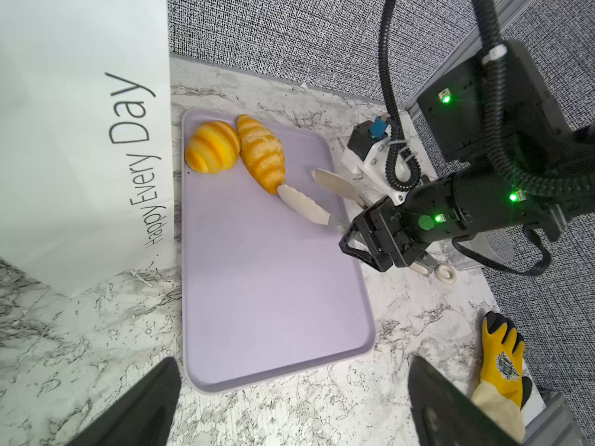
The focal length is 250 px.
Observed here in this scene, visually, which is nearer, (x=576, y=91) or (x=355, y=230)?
(x=355, y=230)

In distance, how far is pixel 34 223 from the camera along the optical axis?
0.147m

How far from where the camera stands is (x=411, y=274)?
1.548 feet

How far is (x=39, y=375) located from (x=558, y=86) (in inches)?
35.15

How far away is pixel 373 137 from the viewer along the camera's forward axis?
27.3 centimetres

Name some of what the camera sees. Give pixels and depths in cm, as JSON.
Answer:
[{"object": "long croissant", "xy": [261, 152], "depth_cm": 37.6}, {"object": "yellow-and-black glove", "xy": [503, 355], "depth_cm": 44.4}, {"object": "lilac tray", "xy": [272, 278], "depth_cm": 34.8}, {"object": "white paper bag", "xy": [39, 135], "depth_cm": 11.5}]

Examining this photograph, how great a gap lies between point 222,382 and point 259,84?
1.601ft

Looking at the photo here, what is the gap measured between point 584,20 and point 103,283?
87.5 cm

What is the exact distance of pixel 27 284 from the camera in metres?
0.241

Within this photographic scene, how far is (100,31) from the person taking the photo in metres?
0.098

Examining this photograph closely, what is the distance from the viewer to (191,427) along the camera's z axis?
9.82 inches

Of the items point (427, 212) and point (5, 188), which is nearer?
point (5, 188)

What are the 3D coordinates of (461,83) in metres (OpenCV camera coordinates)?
(0.121, -0.097, 0.189)

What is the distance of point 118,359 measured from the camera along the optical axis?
0.809ft

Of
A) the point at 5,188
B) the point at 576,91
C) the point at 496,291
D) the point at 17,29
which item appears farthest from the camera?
the point at 496,291

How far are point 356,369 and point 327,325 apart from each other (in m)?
0.070

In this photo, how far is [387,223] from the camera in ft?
0.845

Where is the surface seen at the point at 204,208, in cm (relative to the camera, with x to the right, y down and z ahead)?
(-13.0, -1.8, 34.6)
